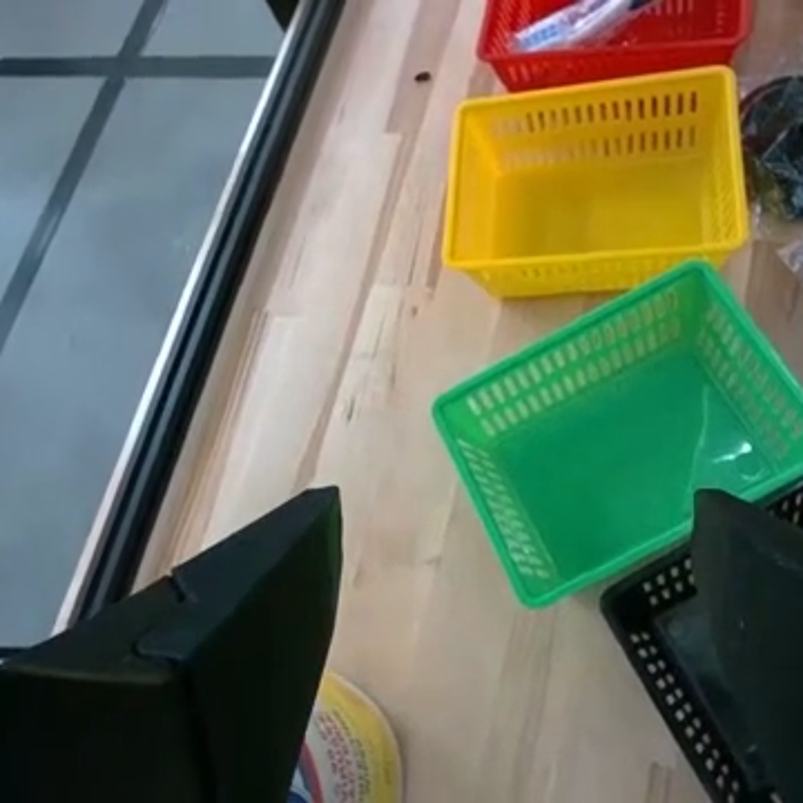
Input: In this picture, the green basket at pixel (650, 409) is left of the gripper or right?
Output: Right
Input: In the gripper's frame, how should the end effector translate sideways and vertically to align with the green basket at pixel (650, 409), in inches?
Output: 3.7 inches to the right; 2.9 inches down
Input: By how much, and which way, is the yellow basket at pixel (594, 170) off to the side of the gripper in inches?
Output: 2.9 inches to the right
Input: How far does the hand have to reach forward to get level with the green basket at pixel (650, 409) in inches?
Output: Approx. 10.4 inches
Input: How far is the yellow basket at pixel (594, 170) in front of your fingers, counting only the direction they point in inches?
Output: Approx. 14.5 inches
